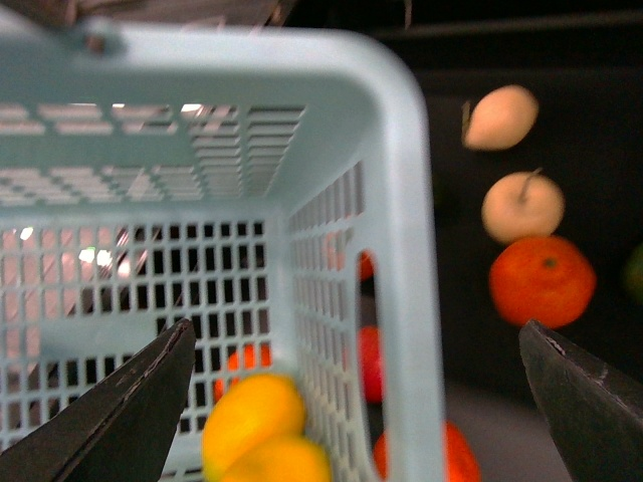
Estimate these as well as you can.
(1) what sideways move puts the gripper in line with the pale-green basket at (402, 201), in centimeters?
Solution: Probably 2.3 centimeters to the right.
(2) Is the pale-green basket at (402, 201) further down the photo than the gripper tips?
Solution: No.
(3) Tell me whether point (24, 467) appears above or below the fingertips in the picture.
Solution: In the picture, point (24, 467) is below the fingertips.
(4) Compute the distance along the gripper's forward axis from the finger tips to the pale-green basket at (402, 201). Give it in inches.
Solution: It's 2.6 inches.
